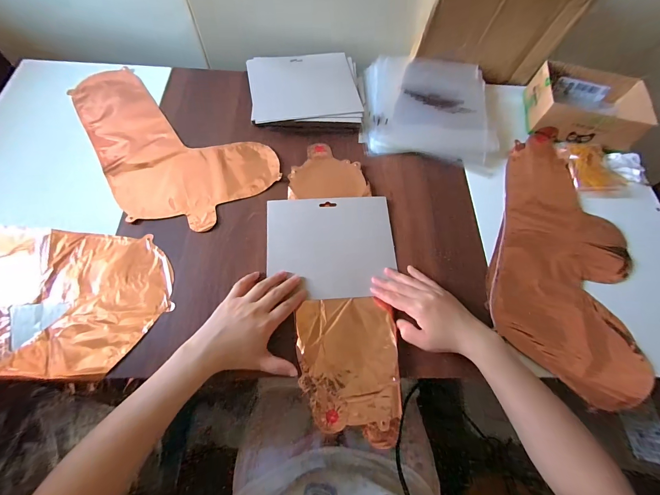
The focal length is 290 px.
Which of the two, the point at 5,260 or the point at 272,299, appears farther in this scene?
the point at 5,260

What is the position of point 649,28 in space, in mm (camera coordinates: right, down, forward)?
(683, -467, 630)

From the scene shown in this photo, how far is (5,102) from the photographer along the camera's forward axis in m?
0.546

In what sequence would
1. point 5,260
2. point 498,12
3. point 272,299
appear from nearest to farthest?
point 272,299 < point 5,260 < point 498,12

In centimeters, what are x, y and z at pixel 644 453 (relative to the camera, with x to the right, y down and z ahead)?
(54.0, 35.5, 50.7)

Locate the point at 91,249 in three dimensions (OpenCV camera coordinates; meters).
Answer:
(-0.350, 0.002, 0.432)

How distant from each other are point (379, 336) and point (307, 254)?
161 millimetres

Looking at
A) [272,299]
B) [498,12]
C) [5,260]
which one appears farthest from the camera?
[498,12]

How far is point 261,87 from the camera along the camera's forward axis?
0.556 m

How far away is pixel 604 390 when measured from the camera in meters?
0.394

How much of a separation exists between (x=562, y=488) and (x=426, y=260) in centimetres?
29.1

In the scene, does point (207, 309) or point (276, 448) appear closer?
point (207, 309)

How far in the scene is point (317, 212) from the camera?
18.88 inches

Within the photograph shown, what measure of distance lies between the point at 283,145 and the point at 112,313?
0.370m

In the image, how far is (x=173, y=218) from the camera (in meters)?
0.460

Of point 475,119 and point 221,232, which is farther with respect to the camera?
point 475,119

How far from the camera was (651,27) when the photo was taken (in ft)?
2.048

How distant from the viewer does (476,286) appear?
43.8 cm

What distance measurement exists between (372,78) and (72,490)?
713mm

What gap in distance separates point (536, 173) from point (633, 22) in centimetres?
46.6

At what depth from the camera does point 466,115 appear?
1.826 ft

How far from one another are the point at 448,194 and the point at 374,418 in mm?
368

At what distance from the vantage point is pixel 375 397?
36.4 cm
